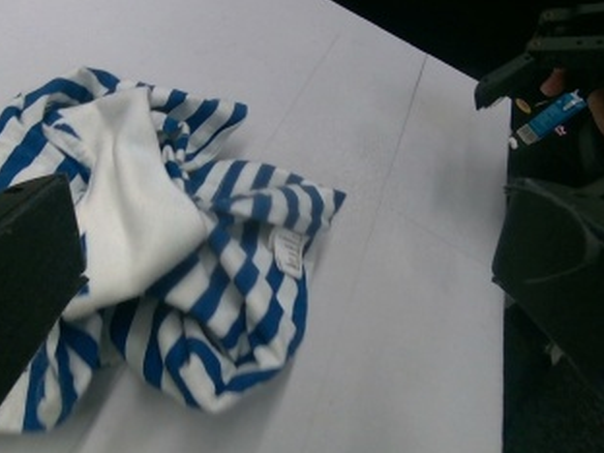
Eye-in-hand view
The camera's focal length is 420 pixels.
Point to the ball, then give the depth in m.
no ball in this image
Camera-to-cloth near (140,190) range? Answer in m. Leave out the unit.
0.164
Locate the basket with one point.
no basket in view
